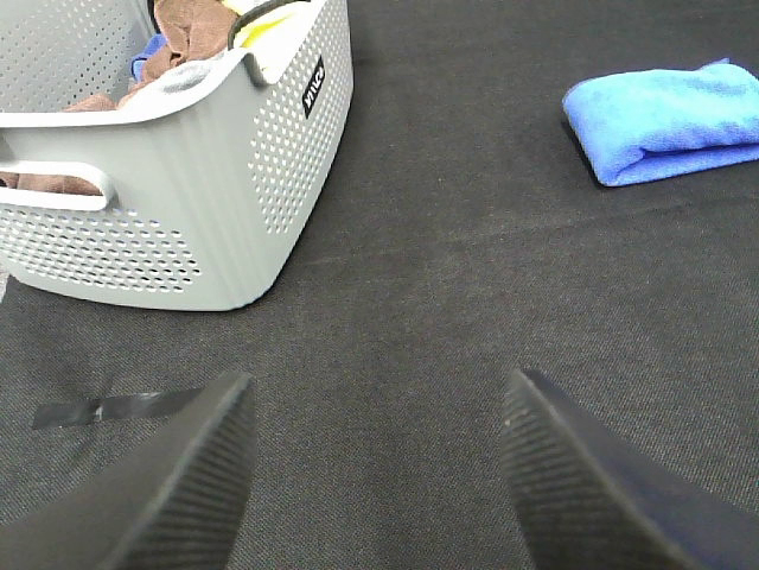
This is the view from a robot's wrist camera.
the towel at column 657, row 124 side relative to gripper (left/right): Right.
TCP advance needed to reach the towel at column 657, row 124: 38.4 cm.
